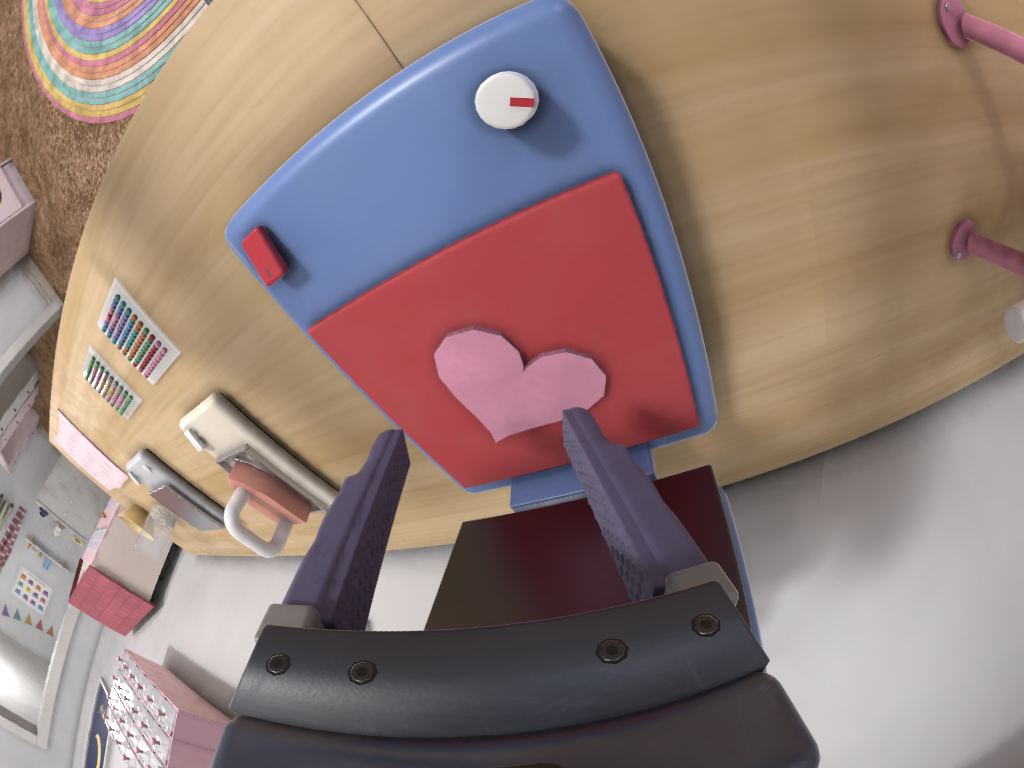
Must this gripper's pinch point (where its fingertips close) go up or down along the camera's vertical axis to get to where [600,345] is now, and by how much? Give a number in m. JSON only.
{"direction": "up", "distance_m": 0.041}

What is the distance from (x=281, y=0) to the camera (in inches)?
4.39

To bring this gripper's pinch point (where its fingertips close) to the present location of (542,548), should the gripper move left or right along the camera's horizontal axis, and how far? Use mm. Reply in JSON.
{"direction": "right", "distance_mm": 29}

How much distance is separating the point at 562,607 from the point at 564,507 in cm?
7.1

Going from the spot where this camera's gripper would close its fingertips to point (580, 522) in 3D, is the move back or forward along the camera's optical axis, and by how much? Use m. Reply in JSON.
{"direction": "forward", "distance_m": 0.054}

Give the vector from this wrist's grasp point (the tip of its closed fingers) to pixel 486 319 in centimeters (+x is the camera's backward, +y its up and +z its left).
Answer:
(-1.6, 5.2, 0.0)

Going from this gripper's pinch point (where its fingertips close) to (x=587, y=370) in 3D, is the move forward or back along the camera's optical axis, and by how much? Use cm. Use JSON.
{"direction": "forward", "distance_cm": 3.0}

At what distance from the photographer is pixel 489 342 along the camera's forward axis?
0.188 meters

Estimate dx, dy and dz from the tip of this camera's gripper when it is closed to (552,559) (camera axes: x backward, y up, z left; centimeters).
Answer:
(-3.9, -7.4, -3.4)

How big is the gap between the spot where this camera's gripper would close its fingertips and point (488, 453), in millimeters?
91

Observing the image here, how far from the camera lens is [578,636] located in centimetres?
5.1

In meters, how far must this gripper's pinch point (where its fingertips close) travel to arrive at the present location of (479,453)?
0.092

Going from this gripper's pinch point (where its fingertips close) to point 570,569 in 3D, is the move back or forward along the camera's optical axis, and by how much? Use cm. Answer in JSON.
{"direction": "forward", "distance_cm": 2.7}

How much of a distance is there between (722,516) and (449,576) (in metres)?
0.162

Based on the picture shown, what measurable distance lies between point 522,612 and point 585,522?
6.4cm

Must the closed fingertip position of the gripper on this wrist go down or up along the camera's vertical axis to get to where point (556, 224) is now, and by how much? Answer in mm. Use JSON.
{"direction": "up", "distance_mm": 85}

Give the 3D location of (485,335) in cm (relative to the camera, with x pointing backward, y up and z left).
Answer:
(-18.5, 2.2, 1.2)

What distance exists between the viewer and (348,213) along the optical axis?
6.04 inches

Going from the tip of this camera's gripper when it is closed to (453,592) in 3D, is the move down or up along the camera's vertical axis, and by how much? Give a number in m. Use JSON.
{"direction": "down", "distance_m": 0.100}

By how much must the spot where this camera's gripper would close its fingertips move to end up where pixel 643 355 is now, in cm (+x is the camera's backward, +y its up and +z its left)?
(-2.5, 3.6, -7.7)
